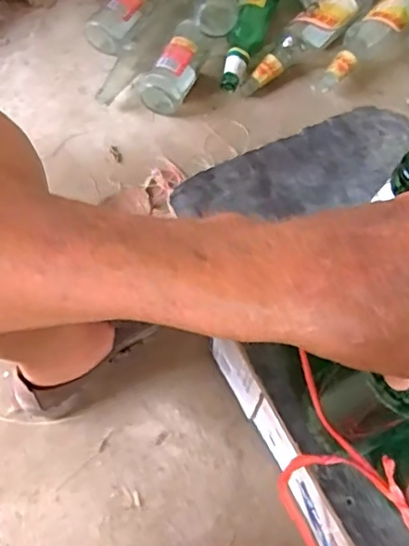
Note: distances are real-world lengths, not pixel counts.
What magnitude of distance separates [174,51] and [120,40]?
145 mm

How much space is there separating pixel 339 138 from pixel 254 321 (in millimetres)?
465

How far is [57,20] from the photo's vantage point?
1046mm

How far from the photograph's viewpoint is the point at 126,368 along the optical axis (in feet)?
2.497

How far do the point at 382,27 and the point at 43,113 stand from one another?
0.604m

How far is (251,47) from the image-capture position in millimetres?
982

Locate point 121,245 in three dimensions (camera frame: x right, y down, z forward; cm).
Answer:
(-3.2, -1.1, 22.5)

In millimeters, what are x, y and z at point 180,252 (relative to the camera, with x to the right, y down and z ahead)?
(-9, -8, 230)

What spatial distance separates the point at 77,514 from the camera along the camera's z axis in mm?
698

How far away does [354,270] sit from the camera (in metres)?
0.239

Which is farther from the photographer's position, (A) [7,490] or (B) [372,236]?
(A) [7,490]

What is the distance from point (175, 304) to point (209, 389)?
21.32 inches

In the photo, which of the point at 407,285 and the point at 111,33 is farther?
the point at 111,33

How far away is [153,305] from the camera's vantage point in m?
0.224

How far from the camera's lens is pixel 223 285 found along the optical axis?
0.750ft

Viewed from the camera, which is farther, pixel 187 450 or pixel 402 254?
pixel 187 450

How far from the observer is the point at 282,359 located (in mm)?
511

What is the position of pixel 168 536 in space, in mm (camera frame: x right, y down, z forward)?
(-40, 288, 685)

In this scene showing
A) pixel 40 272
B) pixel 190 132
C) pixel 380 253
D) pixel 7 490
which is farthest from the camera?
pixel 190 132

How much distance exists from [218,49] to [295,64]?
0.460 feet

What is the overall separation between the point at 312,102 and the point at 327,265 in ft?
2.605

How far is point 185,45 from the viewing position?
0.925 metres

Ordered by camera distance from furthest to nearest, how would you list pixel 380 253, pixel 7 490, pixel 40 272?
pixel 7 490 → pixel 380 253 → pixel 40 272
